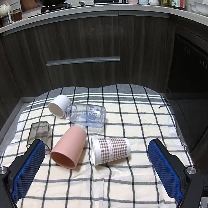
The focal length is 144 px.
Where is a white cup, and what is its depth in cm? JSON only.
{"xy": [59, 105], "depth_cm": 46.9}
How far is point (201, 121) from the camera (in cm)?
58.4
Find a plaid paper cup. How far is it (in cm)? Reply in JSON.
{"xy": [110, 149], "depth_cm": 32.6}
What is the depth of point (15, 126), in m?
1.137
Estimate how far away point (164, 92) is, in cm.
116.0
